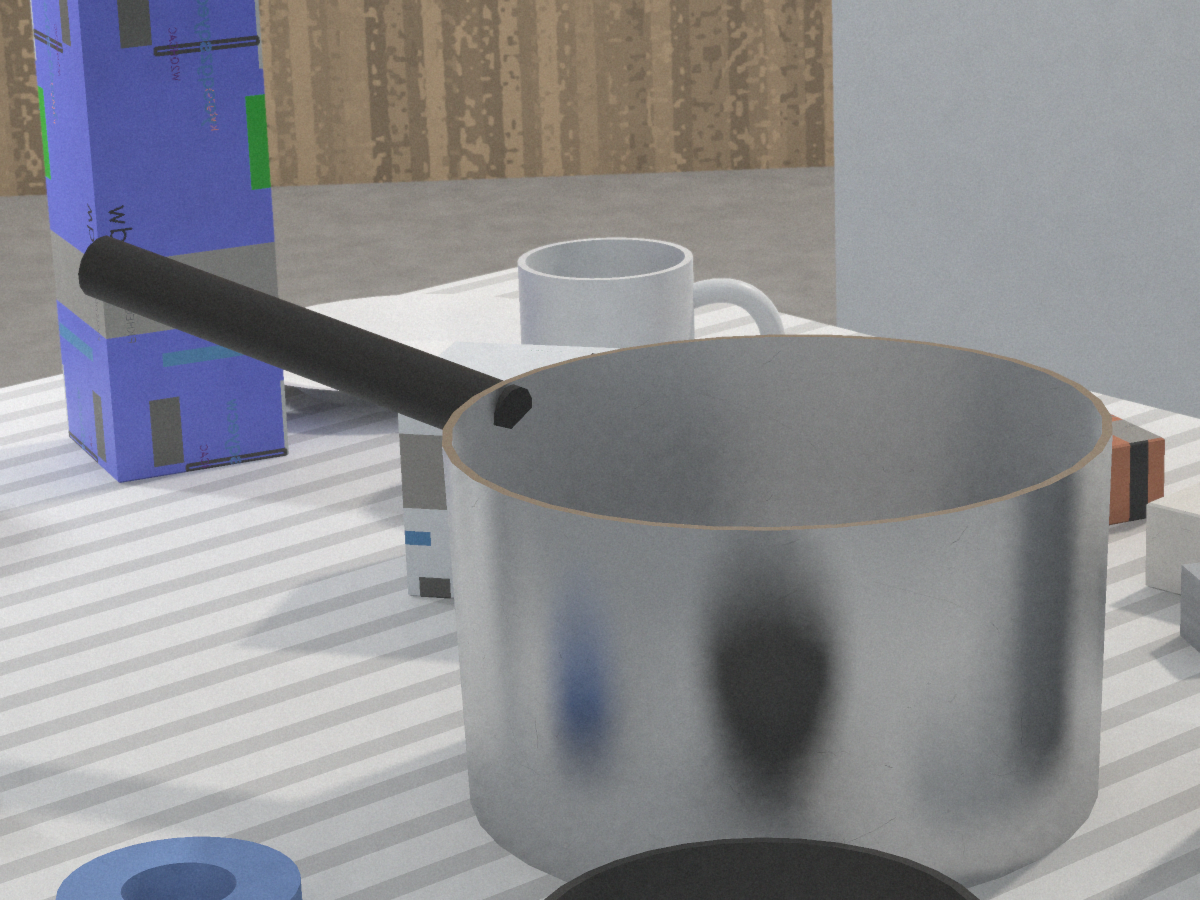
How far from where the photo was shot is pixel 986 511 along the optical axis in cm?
88.6

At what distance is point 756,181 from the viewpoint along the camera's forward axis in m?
4.600

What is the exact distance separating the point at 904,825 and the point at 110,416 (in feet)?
1.663

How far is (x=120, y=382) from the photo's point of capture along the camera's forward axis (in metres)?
1.301

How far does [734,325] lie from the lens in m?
1.513

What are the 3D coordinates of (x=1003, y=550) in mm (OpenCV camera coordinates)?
(112, 28, 893)

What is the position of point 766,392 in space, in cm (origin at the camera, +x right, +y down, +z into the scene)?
(5.5, -1.9, 106.3)

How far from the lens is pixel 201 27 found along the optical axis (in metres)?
1.277

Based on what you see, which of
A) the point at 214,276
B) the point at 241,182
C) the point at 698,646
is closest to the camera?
the point at 698,646

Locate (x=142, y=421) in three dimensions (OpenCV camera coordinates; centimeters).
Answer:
(-18.6, -1.2, 130.9)

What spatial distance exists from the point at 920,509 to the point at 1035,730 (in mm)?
152

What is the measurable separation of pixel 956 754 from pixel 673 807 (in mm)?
81

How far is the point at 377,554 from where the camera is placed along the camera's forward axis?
3.991 feet

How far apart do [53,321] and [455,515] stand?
3.113m

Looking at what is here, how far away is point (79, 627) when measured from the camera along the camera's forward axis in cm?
115.2

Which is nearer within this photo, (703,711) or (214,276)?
(703,711)

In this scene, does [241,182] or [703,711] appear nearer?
[703,711]

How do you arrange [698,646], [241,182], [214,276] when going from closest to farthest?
1. [698,646]
2. [214,276]
3. [241,182]

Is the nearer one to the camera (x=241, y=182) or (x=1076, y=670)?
(x=1076, y=670)

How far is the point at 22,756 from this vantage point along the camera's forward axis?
1038 mm

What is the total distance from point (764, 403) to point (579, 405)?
0.064 meters

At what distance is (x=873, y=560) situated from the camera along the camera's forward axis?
0.876 m

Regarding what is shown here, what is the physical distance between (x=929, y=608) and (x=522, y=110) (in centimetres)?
380.6
